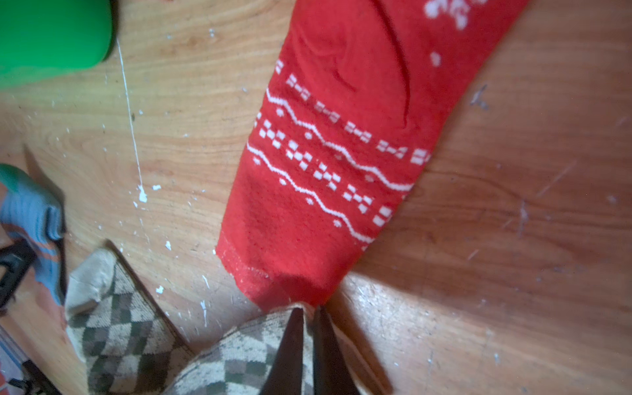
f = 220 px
How far is it from the spot at pixel 334,211 over to the red sock at pixel 342,153?
A. 1.0 inches
B. 1.7 inches

A

How far is it from the spot at pixel 335,358 over to the spot at pixel 570,217?
A. 3.6 inches
B. 18.9 inches
C. 10.9 inches
D. 6.3 inches

A

How far is it from the spot at pixel 418,160 over to the spot at pixel 496,348?
A. 2.1 inches
B. 0.9 inches
C. 1.4 inches
D. 3.2 inches

D

How far is it from the spot at pixel 185,73 over to the spot at pixel 436,267?
A. 6.9 inches
B. 4.0 inches

A

